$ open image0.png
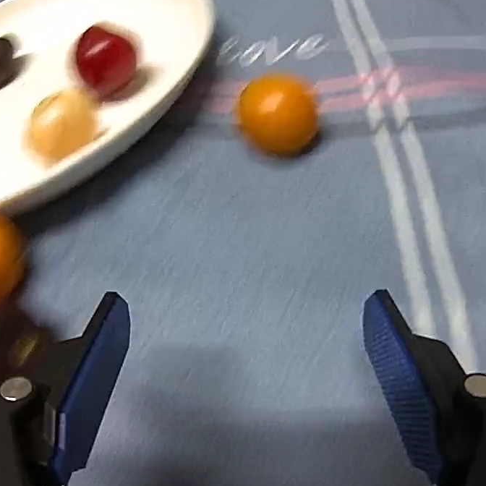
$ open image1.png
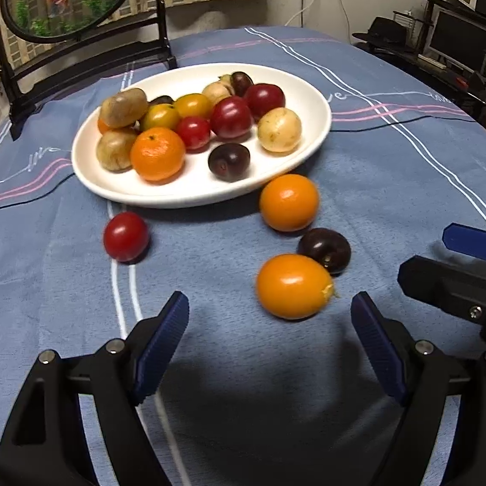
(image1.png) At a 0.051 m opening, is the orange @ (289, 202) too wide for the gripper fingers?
no

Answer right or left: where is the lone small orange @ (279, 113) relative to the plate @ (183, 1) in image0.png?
right

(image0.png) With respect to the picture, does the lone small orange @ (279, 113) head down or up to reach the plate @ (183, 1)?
up

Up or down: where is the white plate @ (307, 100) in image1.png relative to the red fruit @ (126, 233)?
up

